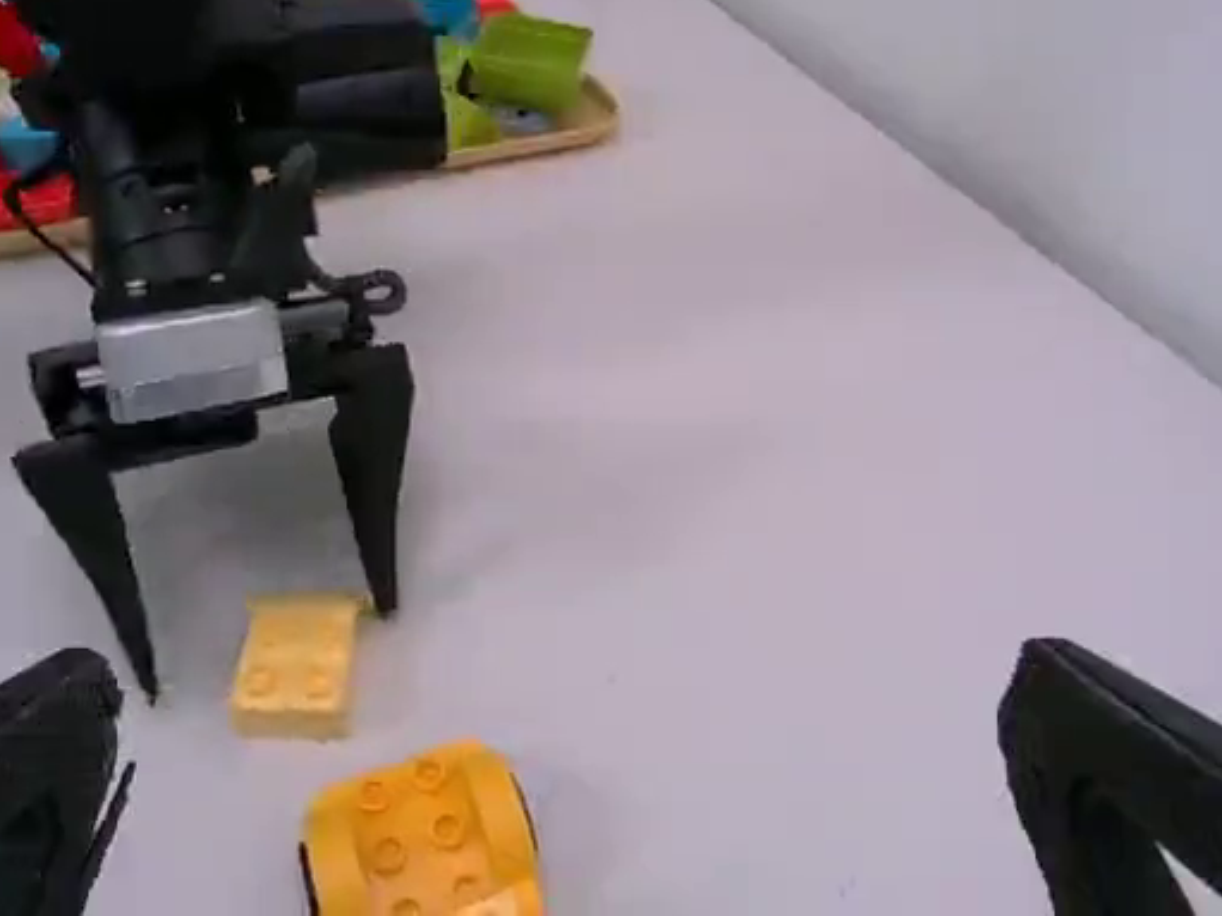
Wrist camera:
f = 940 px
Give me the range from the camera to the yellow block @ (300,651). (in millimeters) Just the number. 290
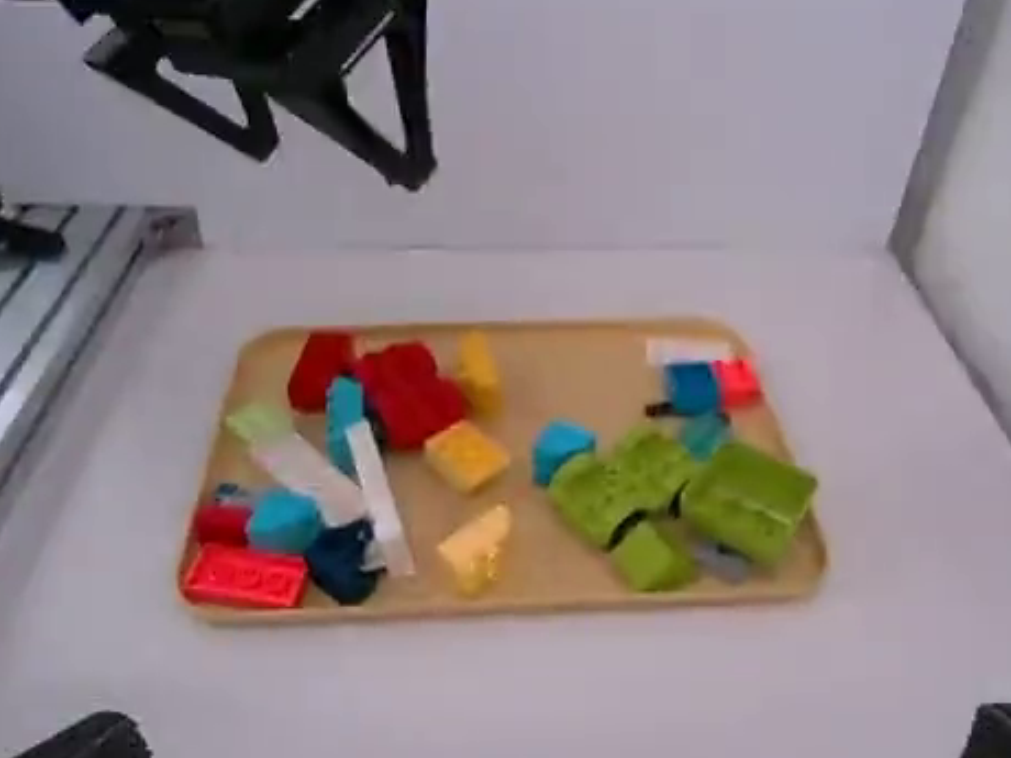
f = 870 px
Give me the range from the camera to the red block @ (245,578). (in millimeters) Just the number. 483
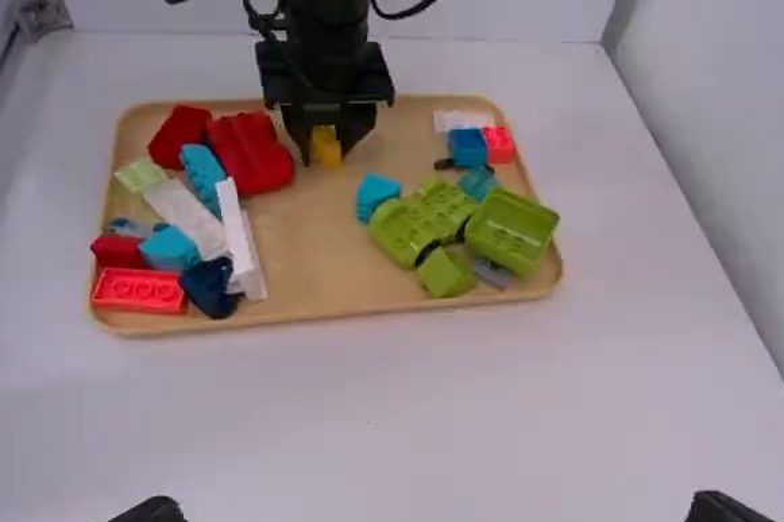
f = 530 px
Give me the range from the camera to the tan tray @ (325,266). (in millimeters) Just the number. 443
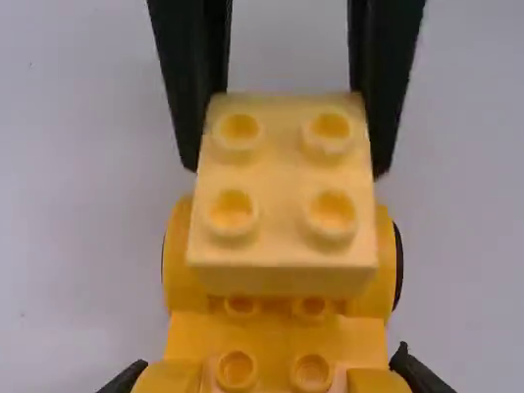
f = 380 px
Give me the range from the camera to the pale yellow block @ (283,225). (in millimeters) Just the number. 65
